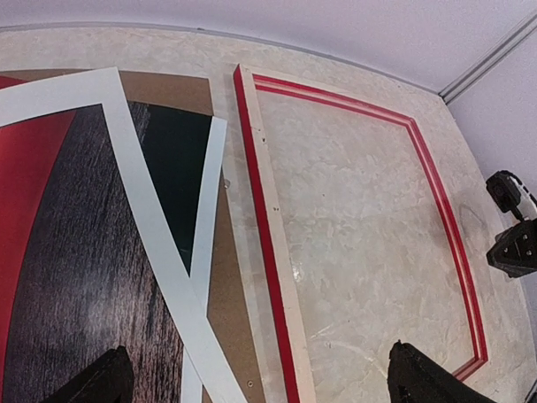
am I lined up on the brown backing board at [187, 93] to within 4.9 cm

no

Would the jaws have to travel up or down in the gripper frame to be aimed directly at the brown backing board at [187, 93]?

Up.

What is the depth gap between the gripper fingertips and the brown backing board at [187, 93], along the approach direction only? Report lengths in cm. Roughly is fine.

28 cm forward.

